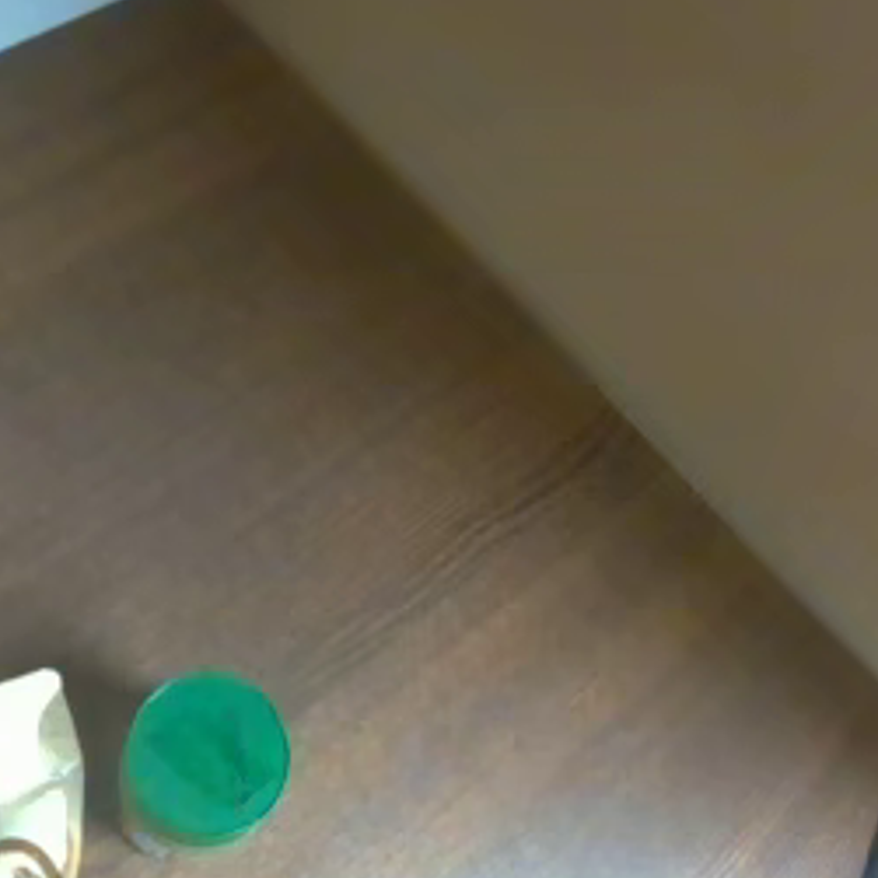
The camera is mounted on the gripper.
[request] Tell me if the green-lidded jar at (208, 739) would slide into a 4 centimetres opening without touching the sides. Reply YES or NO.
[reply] NO
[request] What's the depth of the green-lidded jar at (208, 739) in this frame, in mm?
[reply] 452 millimetres
